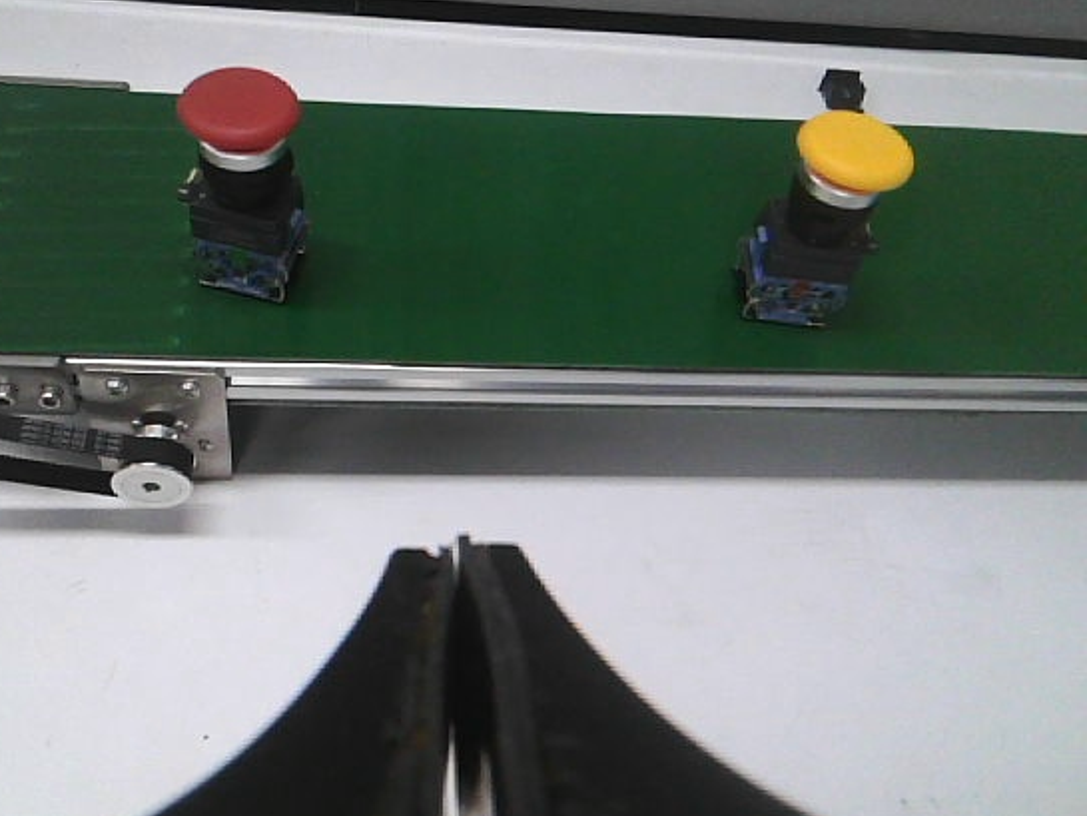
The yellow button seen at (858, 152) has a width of 0.038 m.
